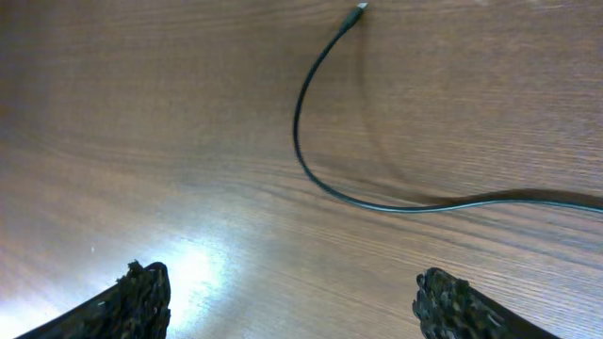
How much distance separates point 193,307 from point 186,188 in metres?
0.134

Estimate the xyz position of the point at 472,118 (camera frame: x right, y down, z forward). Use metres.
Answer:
(0.124, -0.036, 0.218)

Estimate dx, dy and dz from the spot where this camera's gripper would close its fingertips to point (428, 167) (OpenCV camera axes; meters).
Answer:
(0.098, -0.036, 0.136)

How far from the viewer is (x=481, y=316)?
65mm

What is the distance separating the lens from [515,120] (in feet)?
0.674

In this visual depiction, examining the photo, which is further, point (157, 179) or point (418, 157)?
point (157, 179)

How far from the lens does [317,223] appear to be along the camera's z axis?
10.76 inches

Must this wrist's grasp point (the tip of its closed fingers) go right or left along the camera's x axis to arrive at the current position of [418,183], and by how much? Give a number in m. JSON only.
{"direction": "right", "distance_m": 0.092}

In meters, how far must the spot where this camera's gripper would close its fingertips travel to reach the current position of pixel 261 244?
0.213

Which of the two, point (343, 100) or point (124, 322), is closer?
point (124, 322)

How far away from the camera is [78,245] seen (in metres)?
0.456

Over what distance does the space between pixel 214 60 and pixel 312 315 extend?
277 mm

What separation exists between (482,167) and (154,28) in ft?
1.284

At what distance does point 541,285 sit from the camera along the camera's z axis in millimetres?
198

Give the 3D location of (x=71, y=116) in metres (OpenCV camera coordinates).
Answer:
(-0.353, -0.081, 0.470)

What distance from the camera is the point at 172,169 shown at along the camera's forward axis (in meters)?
0.361

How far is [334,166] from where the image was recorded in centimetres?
26.6

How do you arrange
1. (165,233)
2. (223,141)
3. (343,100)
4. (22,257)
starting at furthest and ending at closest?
(22,257)
(165,233)
(223,141)
(343,100)

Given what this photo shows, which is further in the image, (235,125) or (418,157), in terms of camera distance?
(235,125)

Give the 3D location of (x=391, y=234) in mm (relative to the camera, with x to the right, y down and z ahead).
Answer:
(74, 53, 243)

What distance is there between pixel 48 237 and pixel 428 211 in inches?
22.89

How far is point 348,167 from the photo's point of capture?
261mm

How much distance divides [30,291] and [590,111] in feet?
2.517

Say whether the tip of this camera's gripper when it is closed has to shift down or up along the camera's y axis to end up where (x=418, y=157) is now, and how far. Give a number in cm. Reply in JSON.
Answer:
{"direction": "up", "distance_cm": 4.3}

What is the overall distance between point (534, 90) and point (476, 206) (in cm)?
8.6

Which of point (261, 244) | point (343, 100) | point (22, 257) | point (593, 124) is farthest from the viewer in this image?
point (22, 257)

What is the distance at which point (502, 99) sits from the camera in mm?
209
